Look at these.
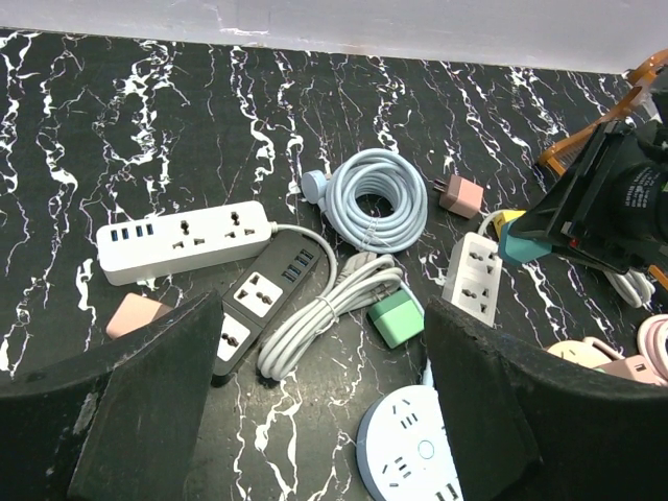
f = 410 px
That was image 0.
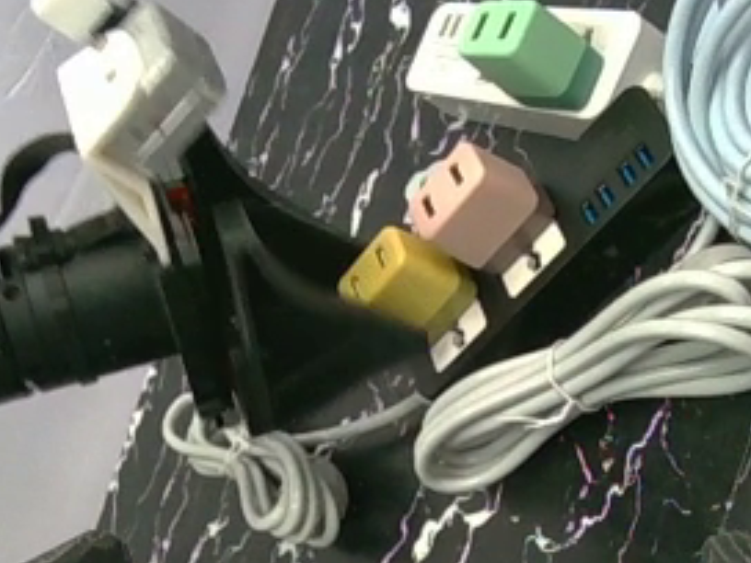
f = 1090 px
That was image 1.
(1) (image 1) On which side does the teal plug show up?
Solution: right
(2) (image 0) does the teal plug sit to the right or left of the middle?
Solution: right
